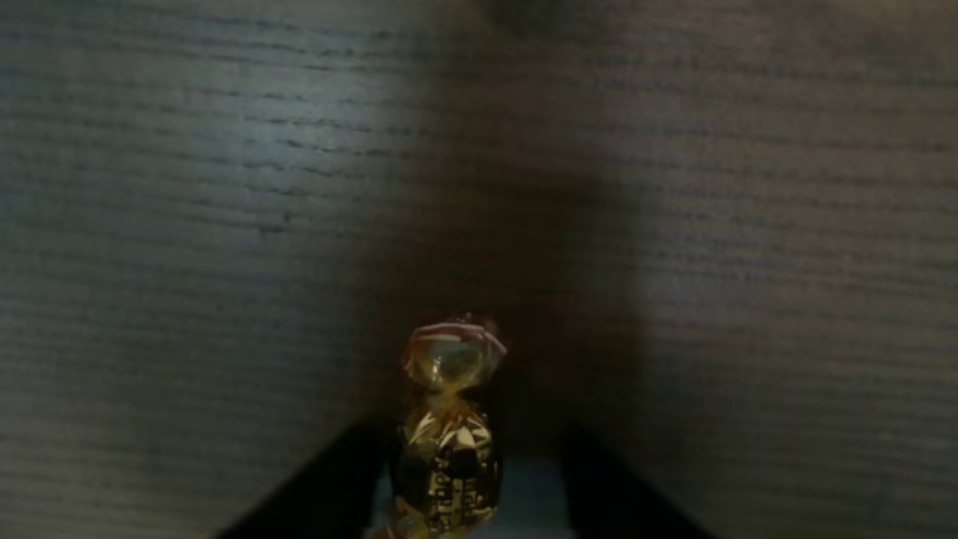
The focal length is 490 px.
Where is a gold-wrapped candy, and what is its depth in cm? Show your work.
Location: (446, 470)
Edge pixels: (403, 425), (488, 428)
Size in pixels = √((488 − 403)² + (428 − 425)²) = 85 px
Actual size ≈ 1.4 cm
Distance = focal length × actual size / size in pixels = 490 × 1.4 / 85 = 8.1 cm
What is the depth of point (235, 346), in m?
0.091
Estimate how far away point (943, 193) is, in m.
0.085
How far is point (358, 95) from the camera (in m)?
0.080
